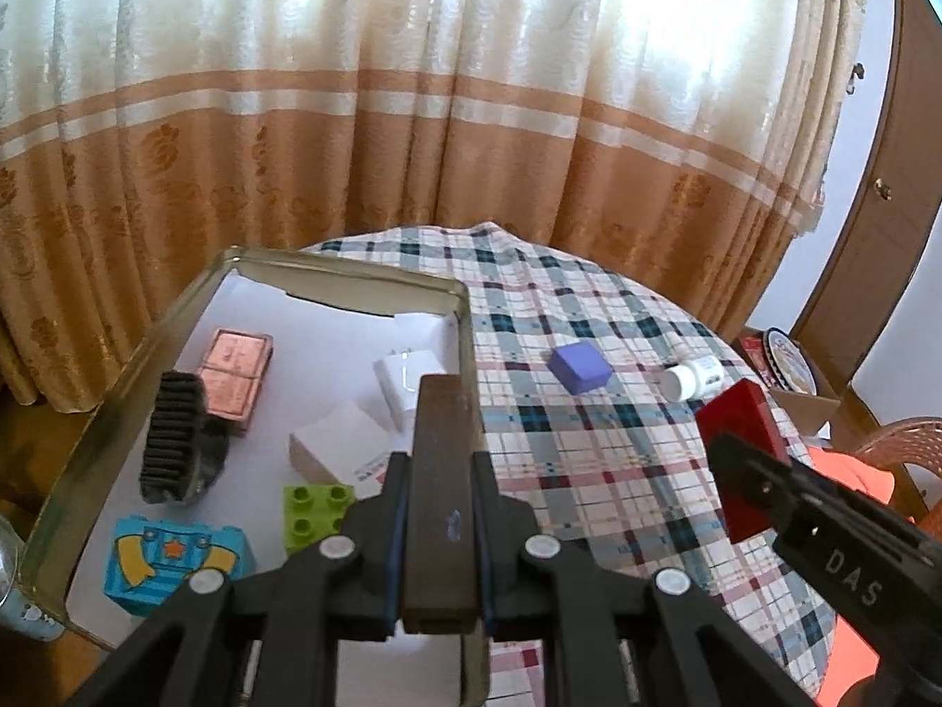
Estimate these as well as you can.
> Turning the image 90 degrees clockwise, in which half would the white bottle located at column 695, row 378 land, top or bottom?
bottom
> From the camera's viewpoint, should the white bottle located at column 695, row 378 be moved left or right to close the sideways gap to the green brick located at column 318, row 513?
left
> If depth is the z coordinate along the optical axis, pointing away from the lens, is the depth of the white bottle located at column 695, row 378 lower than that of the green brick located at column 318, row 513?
no
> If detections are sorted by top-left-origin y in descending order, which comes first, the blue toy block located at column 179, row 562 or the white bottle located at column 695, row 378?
the blue toy block
